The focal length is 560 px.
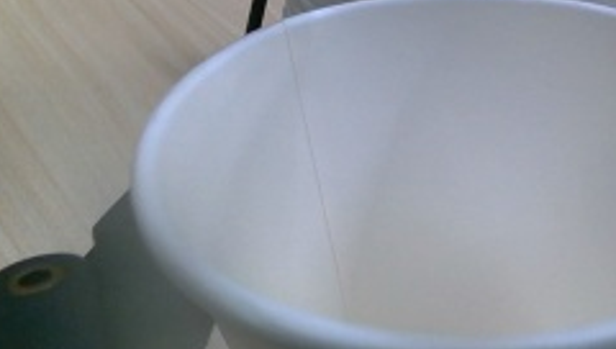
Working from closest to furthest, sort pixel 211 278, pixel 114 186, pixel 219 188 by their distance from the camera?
pixel 211 278 < pixel 219 188 < pixel 114 186

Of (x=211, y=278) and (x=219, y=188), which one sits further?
(x=219, y=188)

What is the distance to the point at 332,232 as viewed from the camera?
0.296ft

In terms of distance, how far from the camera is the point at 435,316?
0.307 ft

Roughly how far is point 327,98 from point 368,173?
14 millimetres

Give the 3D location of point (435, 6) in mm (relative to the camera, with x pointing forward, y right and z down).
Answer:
(79, 19, -25)

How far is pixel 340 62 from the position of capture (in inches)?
3.22

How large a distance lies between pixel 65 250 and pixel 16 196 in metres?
0.03

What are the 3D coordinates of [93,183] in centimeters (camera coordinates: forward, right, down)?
(22.1, -7.9, 0.3)

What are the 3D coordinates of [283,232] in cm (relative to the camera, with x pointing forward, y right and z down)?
(8.4, -0.3, 0.8)

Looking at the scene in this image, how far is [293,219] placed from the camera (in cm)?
8.6

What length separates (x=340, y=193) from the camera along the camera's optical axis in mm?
89

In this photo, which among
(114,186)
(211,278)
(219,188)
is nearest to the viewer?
(211,278)

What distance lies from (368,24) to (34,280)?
5.3 centimetres

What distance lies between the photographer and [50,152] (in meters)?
0.23

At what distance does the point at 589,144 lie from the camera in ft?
0.24

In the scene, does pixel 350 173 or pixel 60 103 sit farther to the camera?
pixel 60 103

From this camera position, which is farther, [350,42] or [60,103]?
[60,103]

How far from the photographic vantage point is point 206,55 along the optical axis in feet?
0.96

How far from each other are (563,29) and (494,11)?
1.0cm

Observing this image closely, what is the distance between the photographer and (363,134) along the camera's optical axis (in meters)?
0.09
